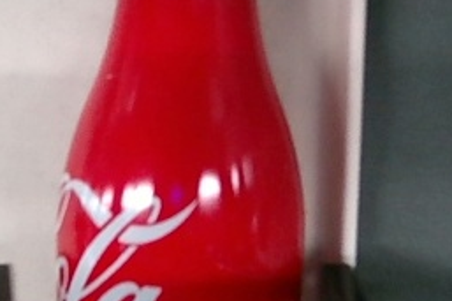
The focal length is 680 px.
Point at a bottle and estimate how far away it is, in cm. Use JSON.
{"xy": [182, 183], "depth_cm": 12.4}
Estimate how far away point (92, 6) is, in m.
0.177
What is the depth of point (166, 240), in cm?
12.3
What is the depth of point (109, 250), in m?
0.126
